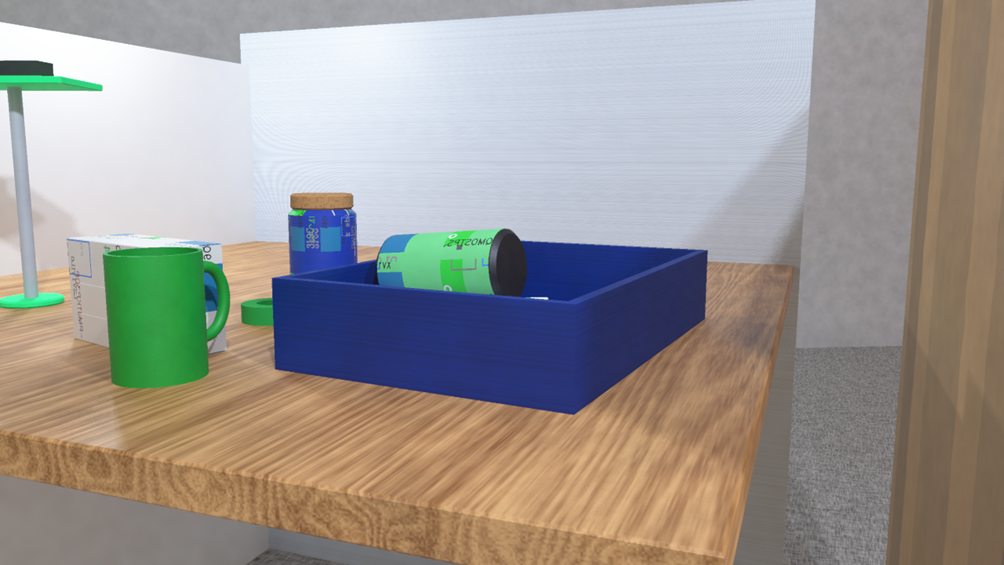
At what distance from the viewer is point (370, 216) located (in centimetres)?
161.7

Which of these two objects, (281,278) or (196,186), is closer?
(281,278)

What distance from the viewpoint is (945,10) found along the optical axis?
1057mm

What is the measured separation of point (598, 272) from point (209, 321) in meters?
0.423

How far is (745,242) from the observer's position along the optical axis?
1.365 meters

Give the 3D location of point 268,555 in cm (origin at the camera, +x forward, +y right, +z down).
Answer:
(179.4, -51.7, 60.3)

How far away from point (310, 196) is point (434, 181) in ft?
2.602

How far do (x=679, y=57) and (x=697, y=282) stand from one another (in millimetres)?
657

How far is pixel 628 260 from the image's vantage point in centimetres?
89.8

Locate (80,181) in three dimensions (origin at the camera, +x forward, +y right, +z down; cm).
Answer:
(130.5, -67.9, -16.2)

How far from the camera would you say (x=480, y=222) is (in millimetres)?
1534

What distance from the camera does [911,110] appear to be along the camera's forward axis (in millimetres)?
3714

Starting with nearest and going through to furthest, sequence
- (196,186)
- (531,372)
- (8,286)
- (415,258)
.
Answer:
(531,372) → (415,258) → (8,286) → (196,186)

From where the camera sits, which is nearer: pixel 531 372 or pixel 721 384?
pixel 531 372

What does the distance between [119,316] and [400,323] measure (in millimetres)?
207

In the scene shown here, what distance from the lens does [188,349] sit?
2.015ft

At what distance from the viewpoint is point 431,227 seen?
1.573 metres
